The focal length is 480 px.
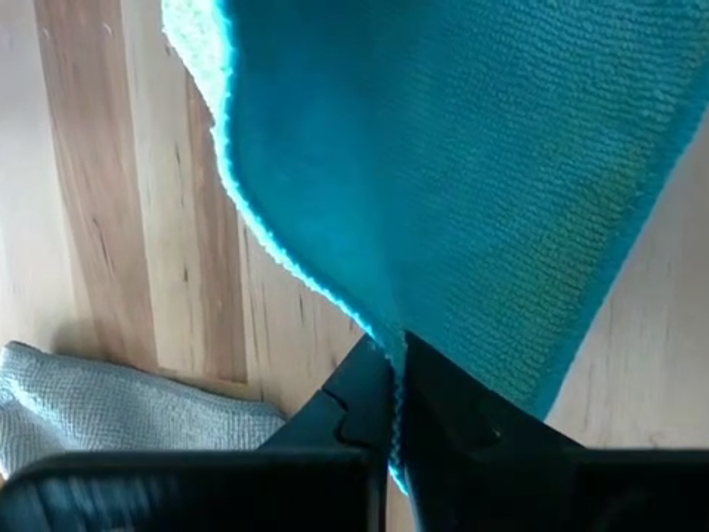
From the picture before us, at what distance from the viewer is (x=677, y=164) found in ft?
0.377

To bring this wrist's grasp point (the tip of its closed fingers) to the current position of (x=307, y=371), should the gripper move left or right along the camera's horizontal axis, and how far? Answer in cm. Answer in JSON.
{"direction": "left", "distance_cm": 2.6}

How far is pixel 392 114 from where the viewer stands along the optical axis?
0.130 metres

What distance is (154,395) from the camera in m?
0.191

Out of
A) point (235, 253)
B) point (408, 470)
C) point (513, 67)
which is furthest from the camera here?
point (235, 253)

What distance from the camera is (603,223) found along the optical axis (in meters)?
0.121

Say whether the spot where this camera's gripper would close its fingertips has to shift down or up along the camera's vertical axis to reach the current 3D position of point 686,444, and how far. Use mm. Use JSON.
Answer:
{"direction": "down", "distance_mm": 28}

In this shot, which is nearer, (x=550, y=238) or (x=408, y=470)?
(x=408, y=470)

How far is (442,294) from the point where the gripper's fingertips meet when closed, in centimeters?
3.0

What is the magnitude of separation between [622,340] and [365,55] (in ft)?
0.337

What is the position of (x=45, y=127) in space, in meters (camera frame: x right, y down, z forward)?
(-0.125, -0.056, 0.192)

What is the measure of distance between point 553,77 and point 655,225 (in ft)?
0.147

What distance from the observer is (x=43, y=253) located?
0.208 m

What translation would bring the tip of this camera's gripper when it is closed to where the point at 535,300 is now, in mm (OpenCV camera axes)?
(39, -11, 19)

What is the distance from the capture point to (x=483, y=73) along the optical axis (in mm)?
122

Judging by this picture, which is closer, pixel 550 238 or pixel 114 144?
pixel 550 238

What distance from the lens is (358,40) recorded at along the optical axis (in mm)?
128

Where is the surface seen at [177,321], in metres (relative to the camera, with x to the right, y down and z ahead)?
(-0.069, 0.022, 0.186)

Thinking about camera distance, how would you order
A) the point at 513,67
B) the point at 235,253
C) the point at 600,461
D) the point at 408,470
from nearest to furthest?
the point at 600,461, the point at 408,470, the point at 513,67, the point at 235,253

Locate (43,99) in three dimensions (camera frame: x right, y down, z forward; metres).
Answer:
(-0.124, -0.066, 0.188)

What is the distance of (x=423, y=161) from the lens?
5.11 inches

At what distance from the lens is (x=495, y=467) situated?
0.051 meters

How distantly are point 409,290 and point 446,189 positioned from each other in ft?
0.095

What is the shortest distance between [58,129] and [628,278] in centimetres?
20.8

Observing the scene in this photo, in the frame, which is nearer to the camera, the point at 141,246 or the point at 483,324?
the point at 483,324
